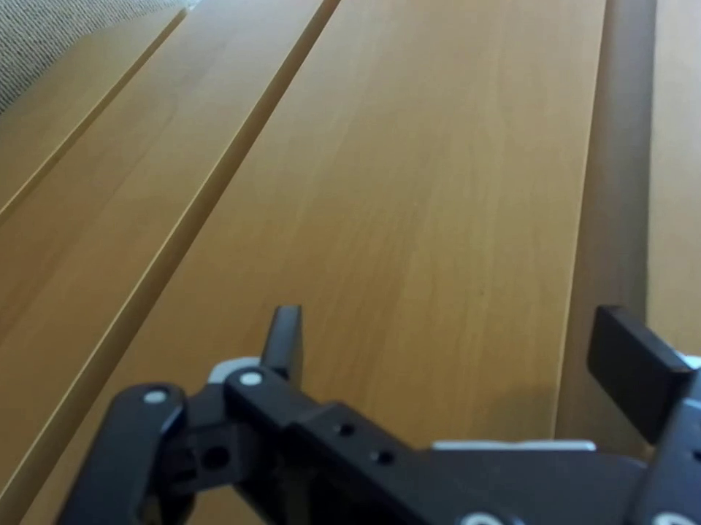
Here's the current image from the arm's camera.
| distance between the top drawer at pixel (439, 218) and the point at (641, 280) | 8 cm |
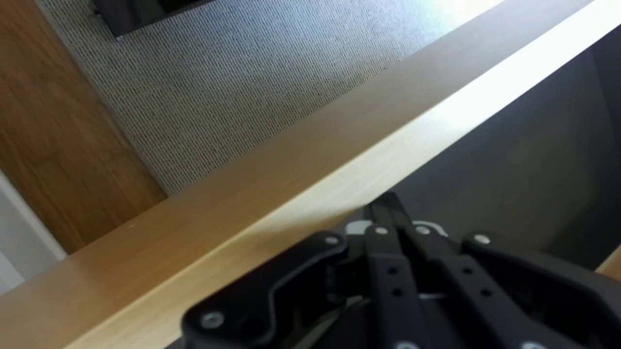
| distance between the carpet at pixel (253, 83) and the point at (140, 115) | 25 cm |
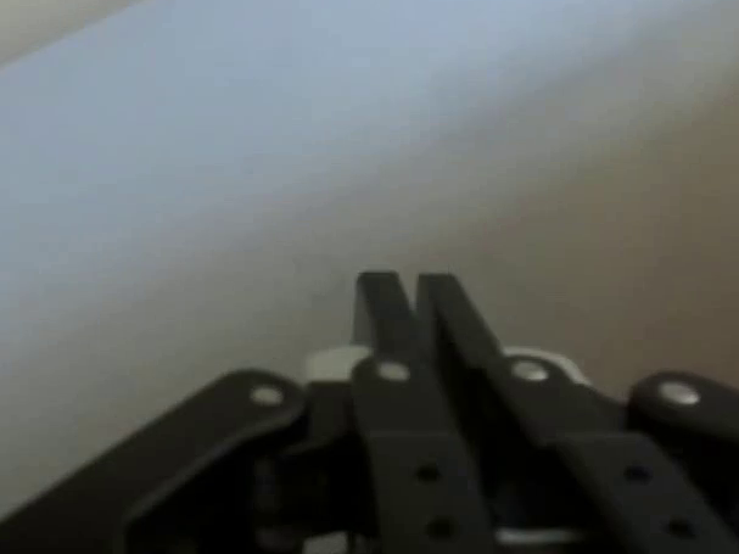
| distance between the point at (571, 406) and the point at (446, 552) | 5 cm |
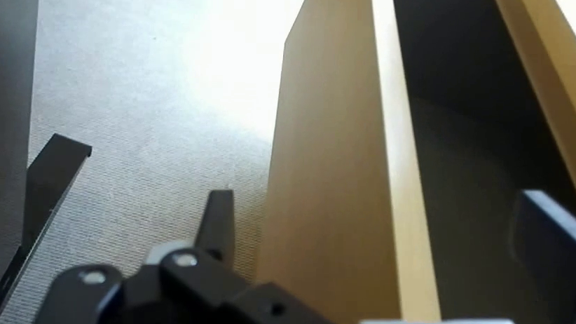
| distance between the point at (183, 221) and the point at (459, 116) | 59 cm |
